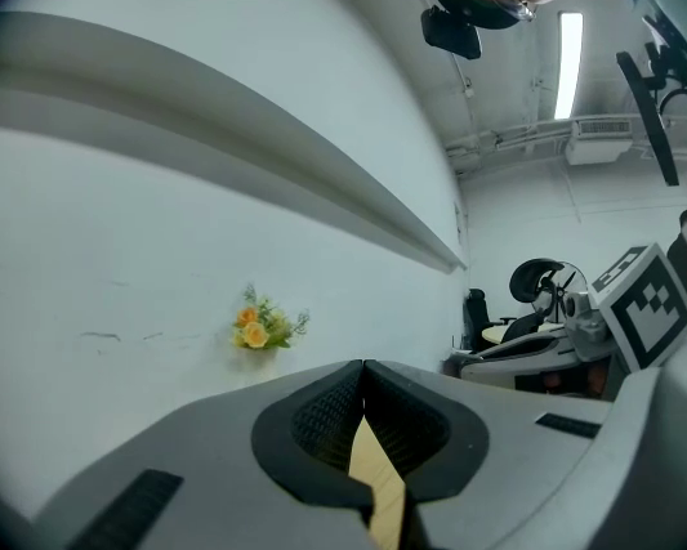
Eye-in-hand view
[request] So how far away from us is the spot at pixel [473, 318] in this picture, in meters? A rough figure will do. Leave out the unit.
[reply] 2.6
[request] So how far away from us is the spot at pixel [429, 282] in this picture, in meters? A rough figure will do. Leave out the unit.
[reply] 1.6
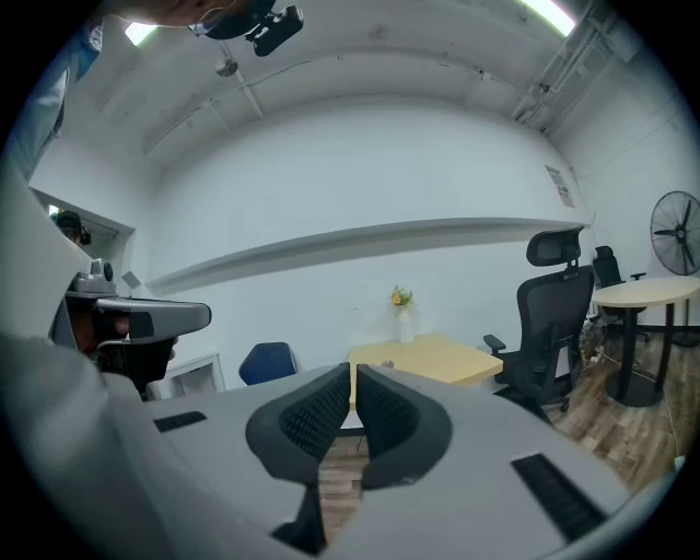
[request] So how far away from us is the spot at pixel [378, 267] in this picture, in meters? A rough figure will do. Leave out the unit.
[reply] 1.2
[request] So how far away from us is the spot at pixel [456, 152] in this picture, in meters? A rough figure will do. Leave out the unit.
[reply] 1.1
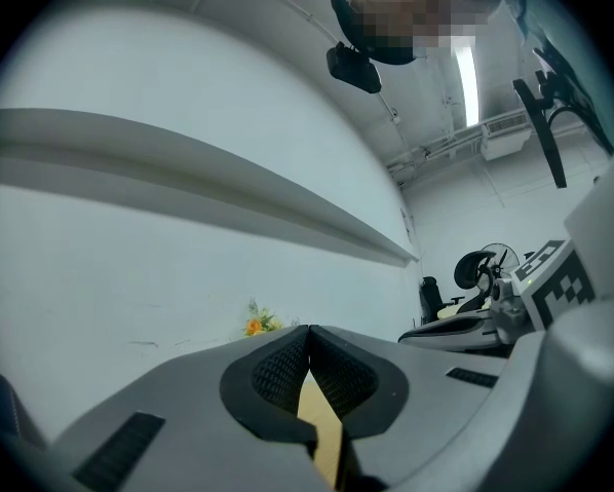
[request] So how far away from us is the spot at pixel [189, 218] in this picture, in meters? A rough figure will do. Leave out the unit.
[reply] 0.4
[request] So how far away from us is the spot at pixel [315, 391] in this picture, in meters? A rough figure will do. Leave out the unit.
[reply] 0.4
